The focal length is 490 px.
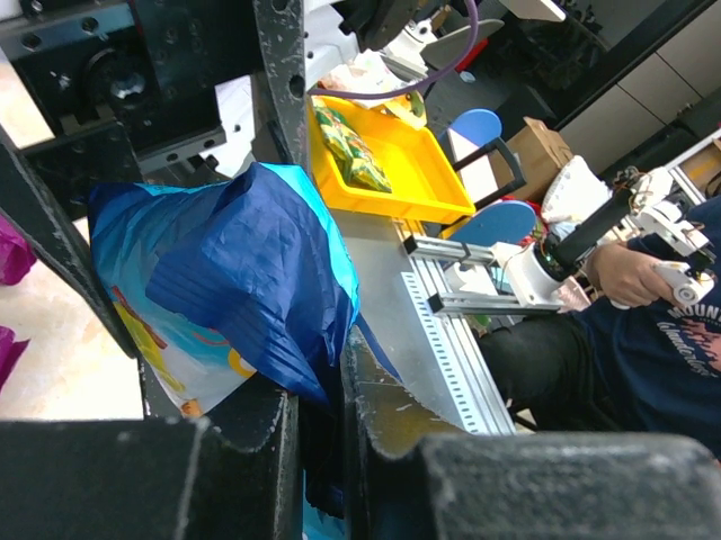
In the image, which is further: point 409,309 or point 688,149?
point 688,149

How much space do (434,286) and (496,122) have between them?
1.212m

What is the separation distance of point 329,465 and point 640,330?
1.121 meters

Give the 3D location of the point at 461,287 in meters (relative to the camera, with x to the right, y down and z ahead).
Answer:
(0.190, 0.033, 0.948)

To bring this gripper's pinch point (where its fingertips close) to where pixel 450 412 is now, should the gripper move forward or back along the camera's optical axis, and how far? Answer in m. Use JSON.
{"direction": "back", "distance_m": 0.067}

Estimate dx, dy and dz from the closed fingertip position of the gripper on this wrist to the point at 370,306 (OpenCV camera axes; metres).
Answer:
(0.025, 0.038, 0.618)

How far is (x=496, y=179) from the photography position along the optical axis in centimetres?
159.8

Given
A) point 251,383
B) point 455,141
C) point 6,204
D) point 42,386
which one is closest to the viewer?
point 251,383

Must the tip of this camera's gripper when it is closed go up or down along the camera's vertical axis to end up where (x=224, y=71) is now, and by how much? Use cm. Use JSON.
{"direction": "up", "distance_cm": 10.5}

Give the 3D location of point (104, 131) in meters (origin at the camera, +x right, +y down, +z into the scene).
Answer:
(-0.107, -0.058, 0.194)

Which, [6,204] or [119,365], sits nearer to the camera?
[6,204]

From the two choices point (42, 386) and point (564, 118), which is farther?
point (564, 118)

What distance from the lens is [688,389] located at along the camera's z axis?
1.009 m

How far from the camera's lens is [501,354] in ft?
3.130

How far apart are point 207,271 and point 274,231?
18mm

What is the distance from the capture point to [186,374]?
14.4 centimetres

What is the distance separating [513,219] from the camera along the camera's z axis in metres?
1.500

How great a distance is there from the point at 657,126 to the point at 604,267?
3.860 m

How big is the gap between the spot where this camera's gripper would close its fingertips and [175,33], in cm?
12.8

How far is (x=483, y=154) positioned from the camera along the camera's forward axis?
1542mm

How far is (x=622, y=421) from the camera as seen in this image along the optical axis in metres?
1.097

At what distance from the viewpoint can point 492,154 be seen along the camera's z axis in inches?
61.96

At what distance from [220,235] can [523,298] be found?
1.002 metres

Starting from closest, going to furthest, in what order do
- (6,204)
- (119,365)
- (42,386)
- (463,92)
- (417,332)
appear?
(6,204) → (42,386) → (119,365) → (417,332) → (463,92)

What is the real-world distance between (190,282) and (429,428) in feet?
0.222

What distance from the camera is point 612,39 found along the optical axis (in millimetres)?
4246

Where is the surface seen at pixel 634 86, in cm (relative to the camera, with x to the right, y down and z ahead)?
(219.6, -148.1, 405.2)
